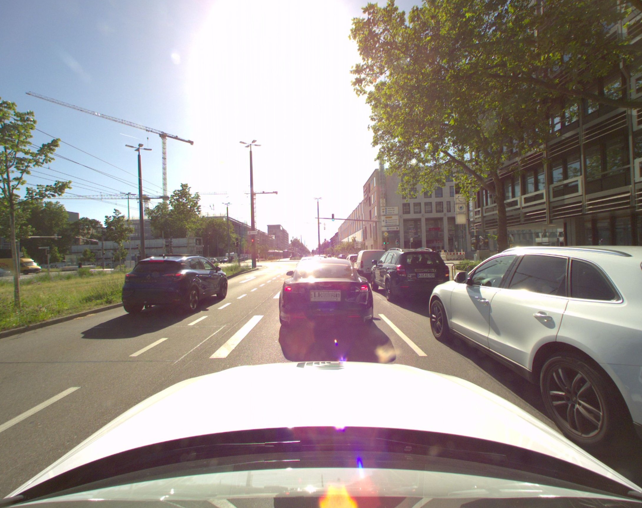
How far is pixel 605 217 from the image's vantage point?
20066 mm

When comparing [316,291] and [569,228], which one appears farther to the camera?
[569,228]

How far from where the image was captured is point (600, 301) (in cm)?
228

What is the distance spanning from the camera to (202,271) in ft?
28.3

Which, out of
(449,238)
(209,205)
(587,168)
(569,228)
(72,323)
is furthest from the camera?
(449,238)

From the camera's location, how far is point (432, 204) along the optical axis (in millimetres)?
67105

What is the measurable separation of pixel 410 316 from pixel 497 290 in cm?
370

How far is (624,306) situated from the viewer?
2.12 metres

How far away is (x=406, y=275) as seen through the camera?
8.53 meters

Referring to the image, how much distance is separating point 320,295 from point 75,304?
7658 mm

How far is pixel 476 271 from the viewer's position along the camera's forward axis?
13.8ft

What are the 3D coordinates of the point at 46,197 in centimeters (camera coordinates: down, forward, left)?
(-159, 796, 781)

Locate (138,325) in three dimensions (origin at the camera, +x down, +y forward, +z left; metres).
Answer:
(1.58, 6.31, 4.09)

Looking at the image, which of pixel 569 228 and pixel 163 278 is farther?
pixel 569 228

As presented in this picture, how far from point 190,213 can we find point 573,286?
61.3 ft

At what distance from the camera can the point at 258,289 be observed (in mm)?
12700

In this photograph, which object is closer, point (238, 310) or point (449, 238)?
point (238, 310)

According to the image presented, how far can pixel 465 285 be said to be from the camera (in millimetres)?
4340

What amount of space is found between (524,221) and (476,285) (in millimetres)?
22088

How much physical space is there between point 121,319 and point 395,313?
22.3 ft

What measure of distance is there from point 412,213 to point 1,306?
6788 centimetres

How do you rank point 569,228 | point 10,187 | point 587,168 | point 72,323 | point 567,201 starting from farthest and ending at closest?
1. point 569,228
2. point 567,201
3. point 587,168
4. point 10,187
5. point 72,323

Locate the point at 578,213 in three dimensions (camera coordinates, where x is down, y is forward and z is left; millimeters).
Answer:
(-2352, 17302, -15319)
